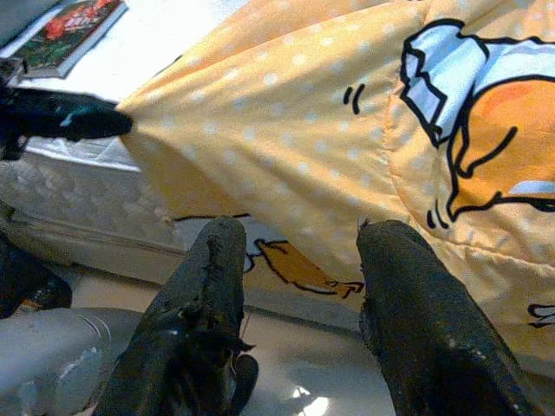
Next, the distance between the surface at (x=516, y=160) and the surface at (x=271, y=133).
[1] 1.9 inches [2] 8.3 inches [3] 3.9 inches
Answer: 2
How far from the camera would you say the surface at (x=270, y=146) is?
[1] 11.1 inches [2] 21.1 inches [3] 40.2 inches [4] 5.8 inches
Answer: 1
Which is the far one, the surface at (x=80, y=77) or the surface at (x=516, y=160)?
[1] the surface at (x=80, y=77) [2] the surface at (x=516, y=160)
Answer: 1
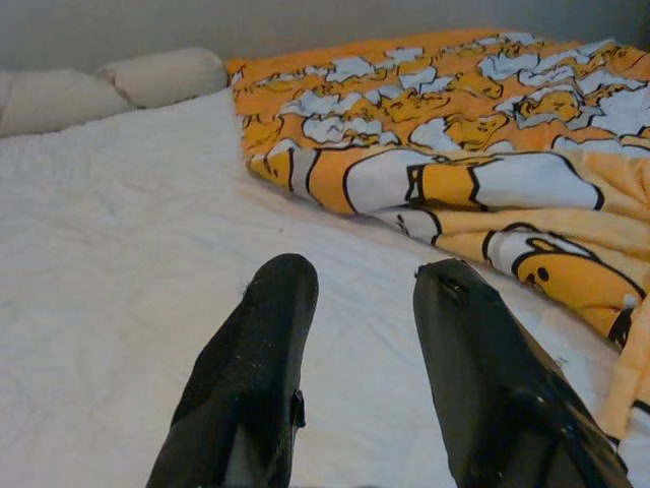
Next, the distance between the surface at (x=581, y=204) and the surface at (x=53, y=138).
[1] 24.2 inches [2] 39.4 inches
Answer: 2
How far from the camera would you say the surface at (x=53, y=138) is?
[1] 20.0 inches [2] 61.7 inches [3] 11.4 inches [4] 35.2 inches
Answer: 4
Which is the far one, the surface at (x=86, y=453) or the surface at (x=152, y=339)?
[1] the surface at (x=86, y=453) [2] the surface at (x=152, y=339)
Answer: 2
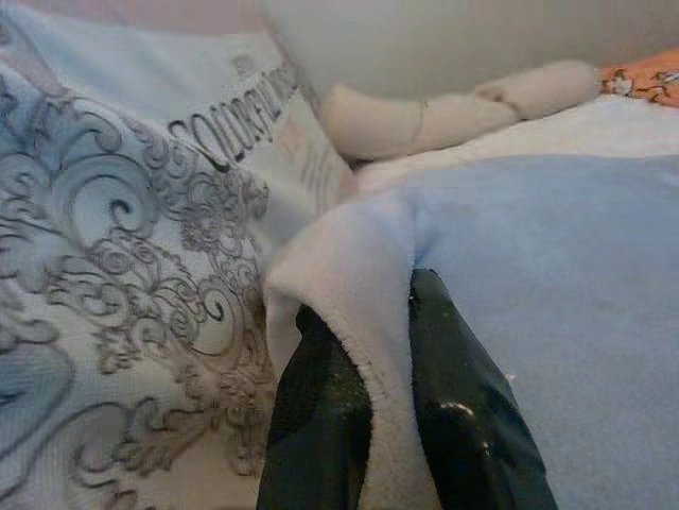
Next, the distance between the surface at (x=234, y=78) and the surface at (x=495, y=308).
[1] 30.2 inches [2] 20.3 inches [3] 13.6 inches [4] 45.0 inches
Answer: 2
How far from the camera would you say the surface at (x=73, y=133) is?
[1] 8.8 inches [2] 16.4 inches
Answer: 1
Which is the far one, the surface at (x=164, y=343) or the surface at (x=234, y=78)?
[1] the surface at (x=164, y=343) [2] the surface at (x=234, y=78)
Answer: 2
